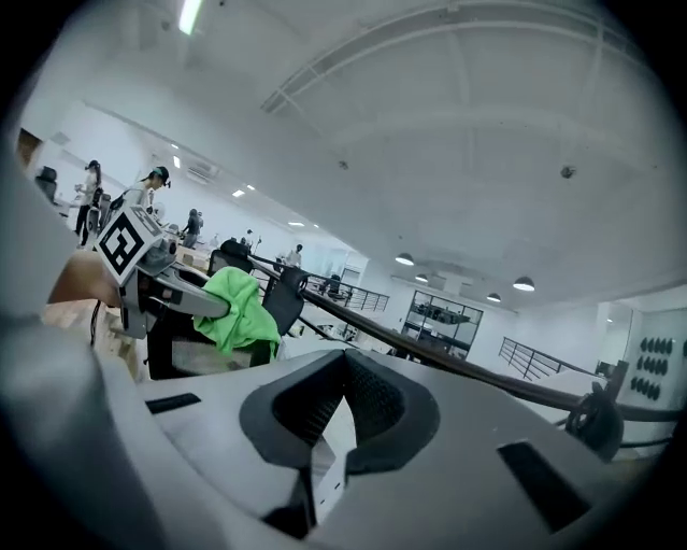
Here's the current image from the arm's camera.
* **the point at (408,229) rearward offset from the point at (218,252) (m):** 3.1
* **est. distance the point at (241,159) to the point at (384,180) (m):** 2.9
* **nearer to lens (the point at (239,328) / the point at (384,180)):** point at (239,328)
